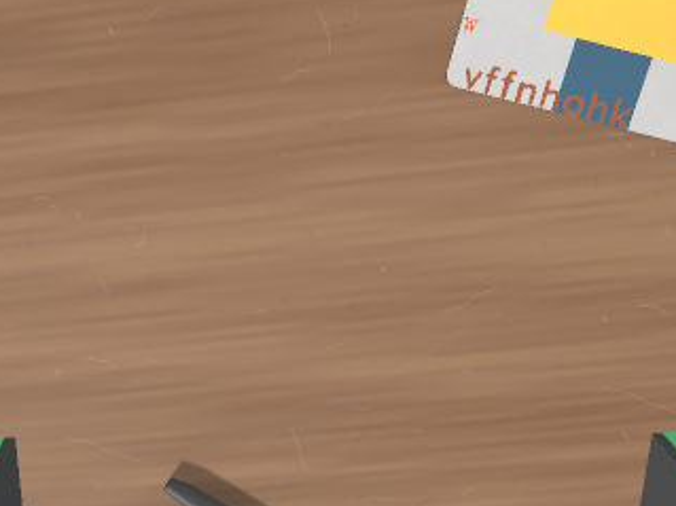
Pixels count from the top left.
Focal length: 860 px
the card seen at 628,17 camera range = 235 mm
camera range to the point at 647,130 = 241 mm
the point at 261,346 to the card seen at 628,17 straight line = 133 mm
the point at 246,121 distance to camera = 235 mm
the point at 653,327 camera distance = 254 mm
